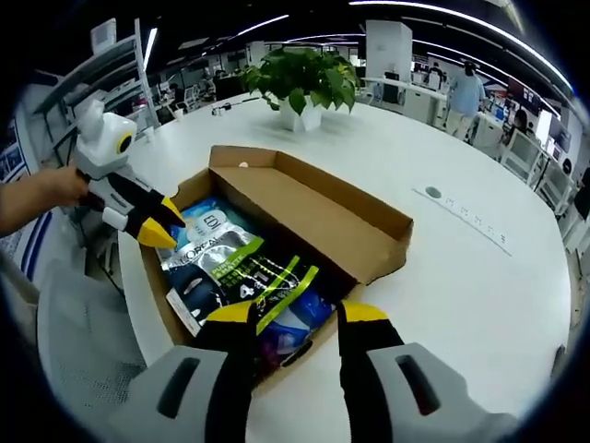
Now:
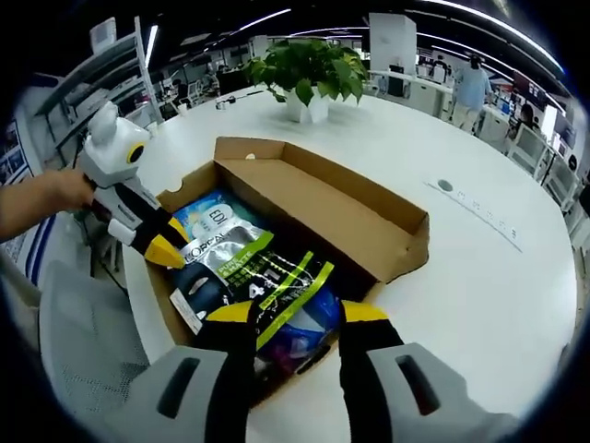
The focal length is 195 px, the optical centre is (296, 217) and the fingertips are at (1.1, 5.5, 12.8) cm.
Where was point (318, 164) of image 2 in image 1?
[309, 173]
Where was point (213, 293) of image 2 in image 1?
[207, 292]
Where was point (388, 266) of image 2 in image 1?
[369, 269]
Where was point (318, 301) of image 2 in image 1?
[303, 301]
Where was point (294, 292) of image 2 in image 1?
[281, 293]
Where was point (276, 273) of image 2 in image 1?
[265, 275]
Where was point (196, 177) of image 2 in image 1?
[192, 184]
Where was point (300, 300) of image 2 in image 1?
[286, 300]
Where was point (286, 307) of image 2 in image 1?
[273, 307]
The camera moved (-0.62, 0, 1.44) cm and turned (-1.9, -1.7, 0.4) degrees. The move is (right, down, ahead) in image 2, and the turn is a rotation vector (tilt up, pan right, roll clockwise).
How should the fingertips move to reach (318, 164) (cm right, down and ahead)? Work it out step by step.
Same point in image 1: (309, 173)
Lens distortion: small
With the camera's turn undone = (309, 173) rotated by (1.9, 1.7, -0.4) degrees = (315, 166)
Disparity in x = 315 − 318 = -3 px, too small to triangulate
Estimated depth ≈ 33.1 cm
Right of the camera ≈ 3.9 cm
Down from the camera ≈ -9.3 cm
Offset = (right, down, depth) − fingertips = (3.9, -9.3, 33.1) − (1.1, 5.5, 12.8) = (2.8, -14.8, 20.3) cm
Between the fingers? no
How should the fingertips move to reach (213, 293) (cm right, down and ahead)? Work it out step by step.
Same point in image 1: (207, 292)
Lens distortion: too large to triangulate
Estimated depth ≈ 15.6 cm
Right of the camera ≈ -7.5 cm
Down from the camera ≈ 6.8 cm
Offset = (right, down, depth) − fingertips = (-7.5, 6.8, 15.6) − (1.1, 5.5, 12.8) = (-8.6, 1.3, 2.8) cm
Between the fingers? no
